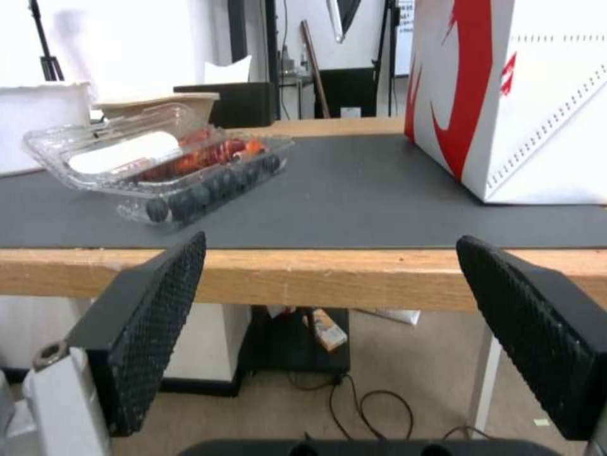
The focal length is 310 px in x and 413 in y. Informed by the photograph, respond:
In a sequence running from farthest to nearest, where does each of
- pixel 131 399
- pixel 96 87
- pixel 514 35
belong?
pixel 96 87, pixel 514 35, pixel 131 399

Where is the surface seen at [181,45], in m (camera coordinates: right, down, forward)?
(-0.329, -0.364, 0.824)

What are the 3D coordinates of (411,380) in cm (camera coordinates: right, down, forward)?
(43.2, 45.9, 123.6)

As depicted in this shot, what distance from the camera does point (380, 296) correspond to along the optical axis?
266 mm

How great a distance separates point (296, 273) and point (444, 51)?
0.821 ft

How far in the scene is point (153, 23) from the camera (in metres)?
0.79

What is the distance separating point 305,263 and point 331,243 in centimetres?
3.5

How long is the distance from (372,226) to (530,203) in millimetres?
152

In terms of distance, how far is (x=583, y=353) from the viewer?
0.07 metres

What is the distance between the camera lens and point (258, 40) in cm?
130.0

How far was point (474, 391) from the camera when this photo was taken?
3.491 ft

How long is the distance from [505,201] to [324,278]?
18.8cm

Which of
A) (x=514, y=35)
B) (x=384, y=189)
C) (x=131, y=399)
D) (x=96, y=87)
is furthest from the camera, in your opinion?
(x=96, y=87)

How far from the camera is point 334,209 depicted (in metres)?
0.35

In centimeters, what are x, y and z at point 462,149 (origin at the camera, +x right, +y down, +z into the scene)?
(16.6, -6.1, 32.3)

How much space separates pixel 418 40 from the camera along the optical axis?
1.368 feet

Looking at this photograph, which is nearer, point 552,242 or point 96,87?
point 552,242

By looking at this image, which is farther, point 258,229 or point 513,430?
point 513,430

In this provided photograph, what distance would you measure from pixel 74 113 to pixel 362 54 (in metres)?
2.53

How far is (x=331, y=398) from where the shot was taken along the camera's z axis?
1.17 metres

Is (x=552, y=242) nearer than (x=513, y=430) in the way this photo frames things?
Yes

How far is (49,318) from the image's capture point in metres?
1.22

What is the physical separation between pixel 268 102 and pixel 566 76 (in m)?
0.61
